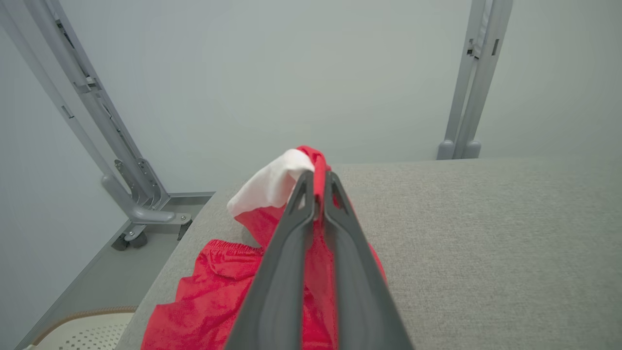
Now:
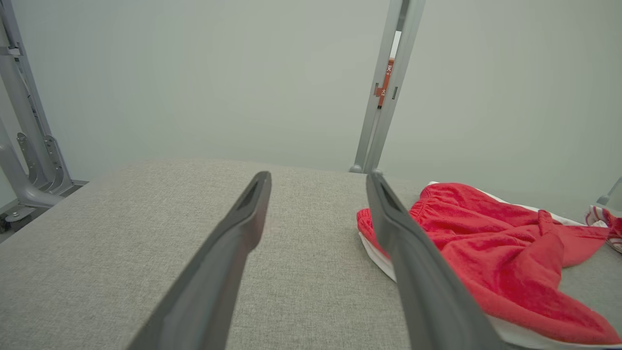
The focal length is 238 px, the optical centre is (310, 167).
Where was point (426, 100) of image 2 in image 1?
[538, 48]
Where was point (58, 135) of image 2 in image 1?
[148, 156]
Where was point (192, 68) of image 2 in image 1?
[257, 68]
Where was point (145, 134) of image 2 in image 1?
[222, 143]
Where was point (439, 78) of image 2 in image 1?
[554, 17]
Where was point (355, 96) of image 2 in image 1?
[444, 61]
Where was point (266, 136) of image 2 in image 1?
[341, 125]
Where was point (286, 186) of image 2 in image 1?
[406, 195]
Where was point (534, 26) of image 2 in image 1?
out of view
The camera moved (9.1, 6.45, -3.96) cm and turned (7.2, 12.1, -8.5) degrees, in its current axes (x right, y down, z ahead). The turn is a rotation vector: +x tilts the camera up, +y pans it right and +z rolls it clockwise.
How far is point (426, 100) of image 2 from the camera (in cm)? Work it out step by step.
Same point in image 1: (538, 48)
Lens distortion: too large to triangulate
Estimated depth ≈ 67.9 cm
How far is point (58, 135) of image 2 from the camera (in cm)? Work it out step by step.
Same point in image 1: (148, 156)
Lens distortion: too large to triangulate
Estimated depth ≈ 72.7 cm
